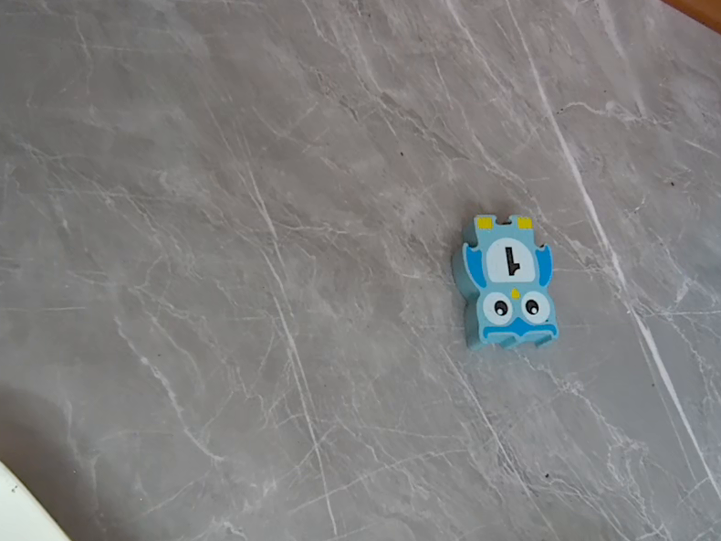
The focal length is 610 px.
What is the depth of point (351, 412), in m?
0.32
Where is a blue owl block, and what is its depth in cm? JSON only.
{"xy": [501, 260], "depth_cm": 34.2}
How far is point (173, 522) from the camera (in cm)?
28.9
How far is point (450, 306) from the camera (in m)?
0.35
